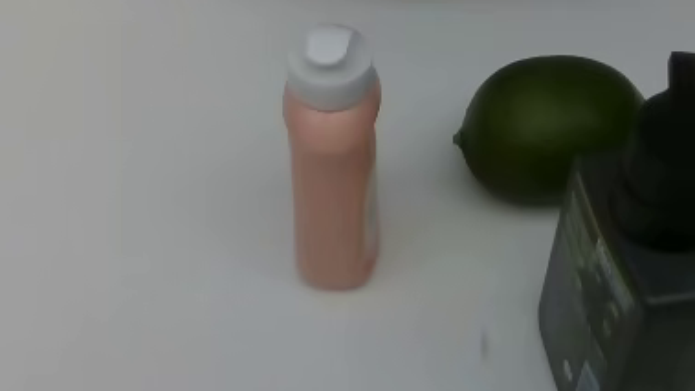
Give the depth of the pink bottle at pixel [336, 182] relative to the camera. Answer in metres. Reply in plain English. Roughly 0.381 metres from the viewpoint.
Give the depth of the pump bottle at pixel [646, 285] relative to the camera. Answer in metres. Reply in plain English. Roughly 0.309 metres from the viewpoint.
Before the grasp: does the pink bottle at pixel [336, 182] fit within a 0.01 metres grip aperture? Write 1 for yes and 0 for no. 0
